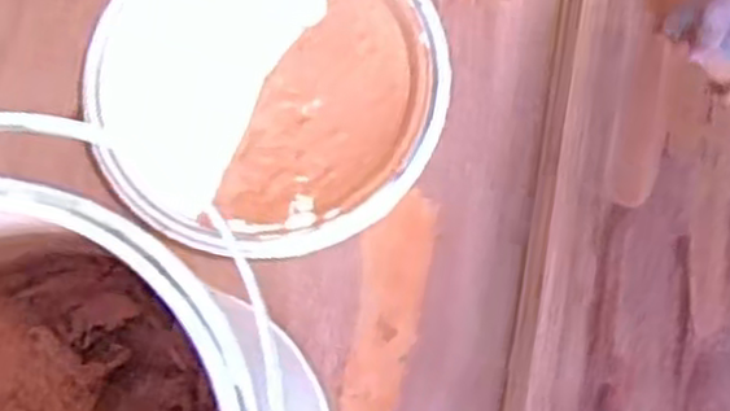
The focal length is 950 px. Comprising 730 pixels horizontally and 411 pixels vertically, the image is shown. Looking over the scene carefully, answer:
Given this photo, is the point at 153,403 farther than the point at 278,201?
No

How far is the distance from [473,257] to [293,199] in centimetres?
9.3

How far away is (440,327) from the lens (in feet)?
1.494

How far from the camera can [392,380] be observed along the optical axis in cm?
45.0

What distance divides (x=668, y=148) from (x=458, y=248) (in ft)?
0.378

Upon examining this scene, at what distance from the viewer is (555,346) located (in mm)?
442

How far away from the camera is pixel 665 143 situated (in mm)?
456

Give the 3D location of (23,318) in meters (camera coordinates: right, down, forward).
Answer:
(-0.130, 0.043, 0.380)

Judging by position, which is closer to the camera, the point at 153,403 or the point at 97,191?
the point at 153,403

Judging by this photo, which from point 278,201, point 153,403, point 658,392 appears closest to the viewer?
point 153,403

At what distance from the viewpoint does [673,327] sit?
433mm

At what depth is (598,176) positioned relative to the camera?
457 millimetres

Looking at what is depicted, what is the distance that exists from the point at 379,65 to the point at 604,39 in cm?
11.7

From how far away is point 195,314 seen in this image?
0.284 meters

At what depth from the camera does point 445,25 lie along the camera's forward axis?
492 mm

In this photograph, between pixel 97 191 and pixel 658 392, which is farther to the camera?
pixel 97 191

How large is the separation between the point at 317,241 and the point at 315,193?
0.083ft

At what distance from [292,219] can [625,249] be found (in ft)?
0.531

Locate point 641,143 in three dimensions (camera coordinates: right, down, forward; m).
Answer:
(0.137, -0.031, 0.458)

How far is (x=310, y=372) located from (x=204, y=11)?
190mm

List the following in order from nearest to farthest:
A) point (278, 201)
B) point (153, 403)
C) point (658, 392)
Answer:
1. point (153, 403)
2. point (658, 392)
3. point (278, 201)

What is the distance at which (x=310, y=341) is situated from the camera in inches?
18.01

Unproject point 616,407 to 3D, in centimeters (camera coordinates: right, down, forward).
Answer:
(11.7, 9.4, 43.0)
